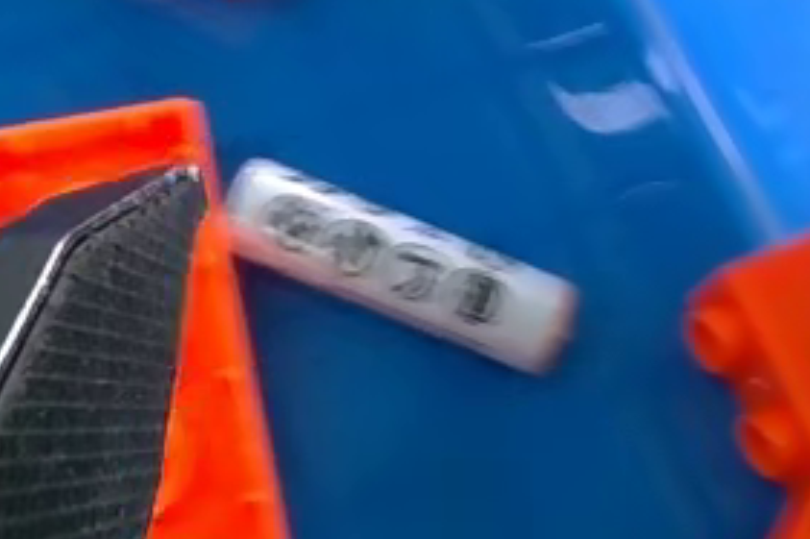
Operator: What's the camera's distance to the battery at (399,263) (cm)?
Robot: approx. 14.9 centimeters
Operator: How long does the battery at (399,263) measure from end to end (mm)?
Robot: approx. 49 millimeters
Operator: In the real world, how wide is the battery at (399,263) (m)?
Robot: approx. 0.013 meters
